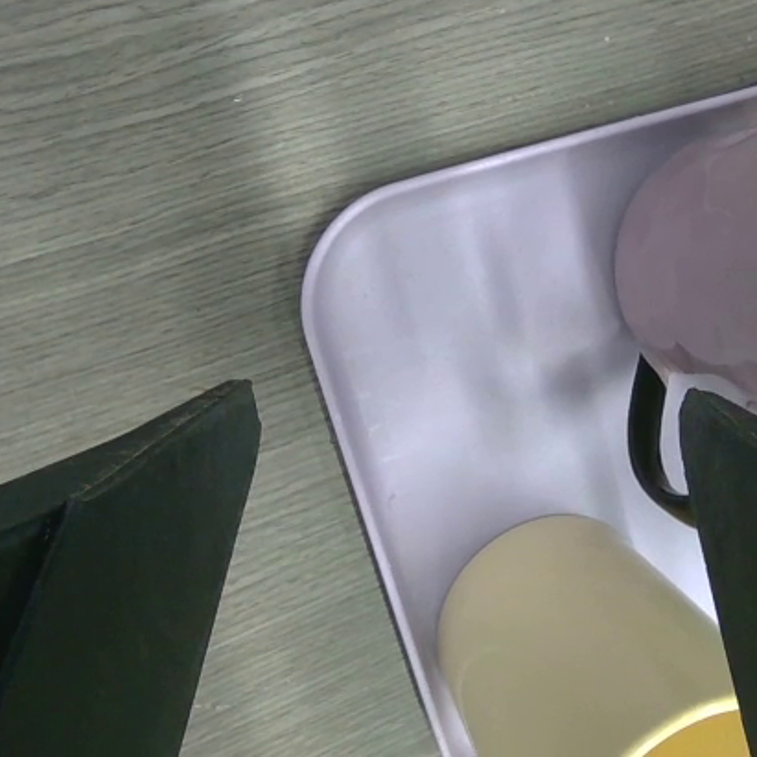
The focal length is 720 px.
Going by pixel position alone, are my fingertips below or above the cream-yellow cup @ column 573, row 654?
The fingertips appear above the cream-yellow cup @ column 573, row 654 in the frame.
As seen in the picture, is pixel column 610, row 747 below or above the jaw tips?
Pixel column 610, row 747 appears below the jaw tips in the picture.
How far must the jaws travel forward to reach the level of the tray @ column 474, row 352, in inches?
It's 2.1 inches.
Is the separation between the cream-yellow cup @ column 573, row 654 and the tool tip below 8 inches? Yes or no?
yes
